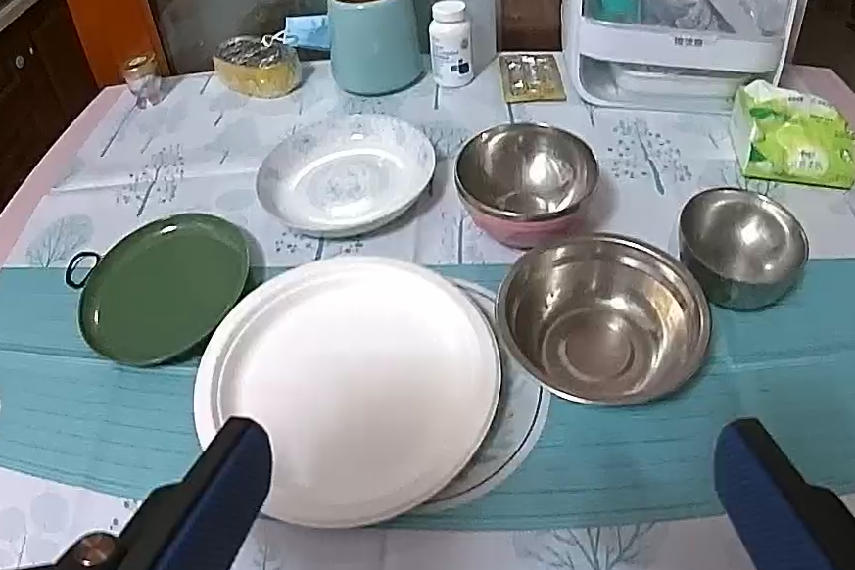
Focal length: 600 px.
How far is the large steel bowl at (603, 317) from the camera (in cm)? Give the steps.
Real span ≈ 15.1 cm
Edge pixels: (496, 301), (710, 337)
Span in pixels = √((710 - 496)² + (337 - 301)²) = 217 px
Depth = focal length × real span / span in pixels = 600 × 15.1 / 217 = 41.8 cm
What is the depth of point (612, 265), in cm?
45.3
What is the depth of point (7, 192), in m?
1.24
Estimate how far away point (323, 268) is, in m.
0.48
